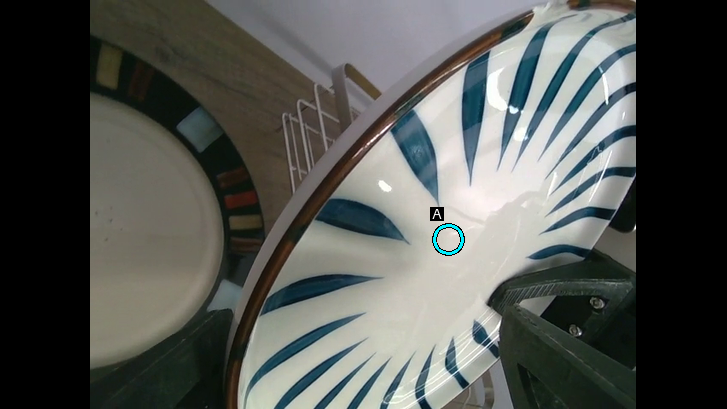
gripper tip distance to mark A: 2.0 inches
